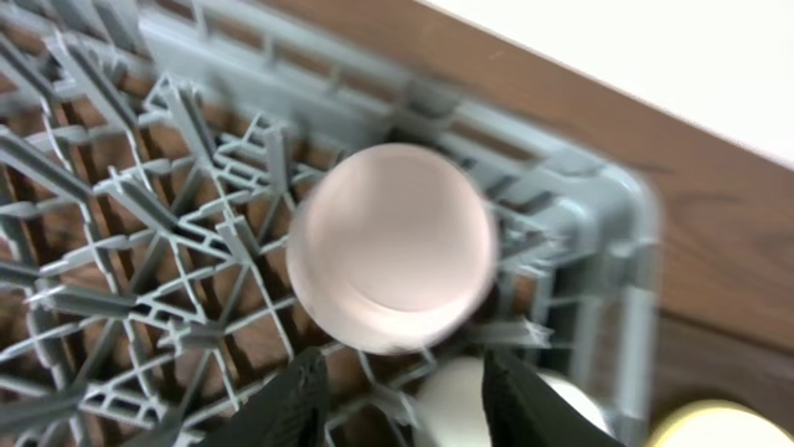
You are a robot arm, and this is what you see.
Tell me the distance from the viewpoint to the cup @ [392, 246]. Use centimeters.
about 19.7 cm

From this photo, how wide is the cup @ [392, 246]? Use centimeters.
about 10.9 cm

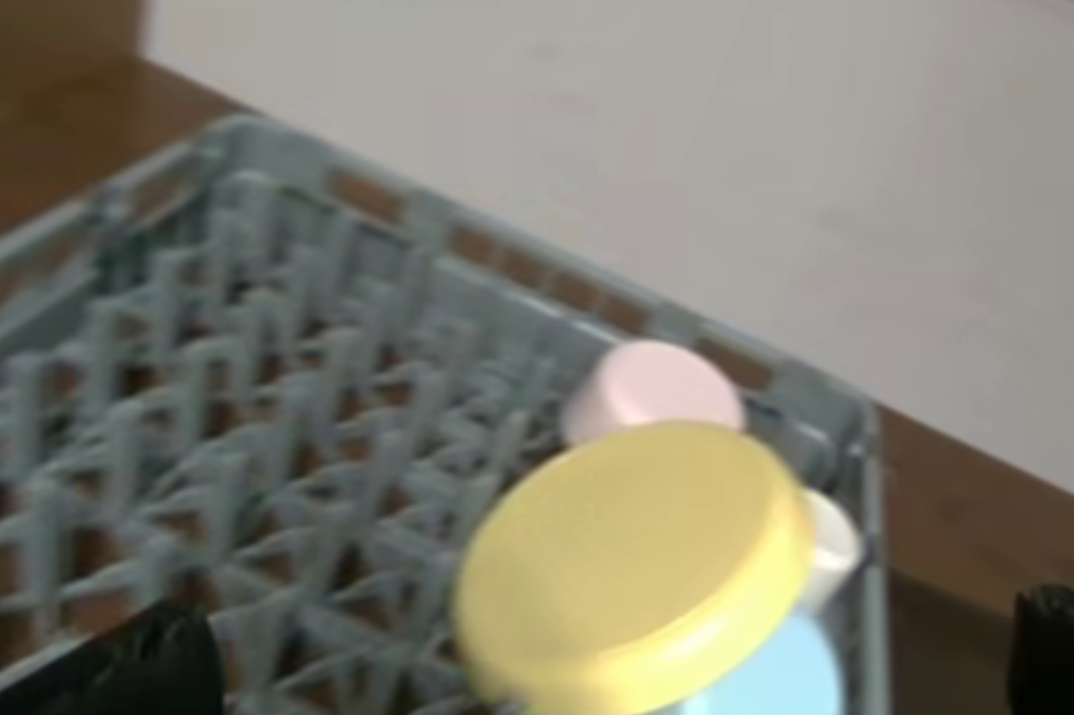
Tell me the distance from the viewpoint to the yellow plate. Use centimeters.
about 40.0 cm

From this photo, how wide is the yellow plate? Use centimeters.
about 16.6 cm

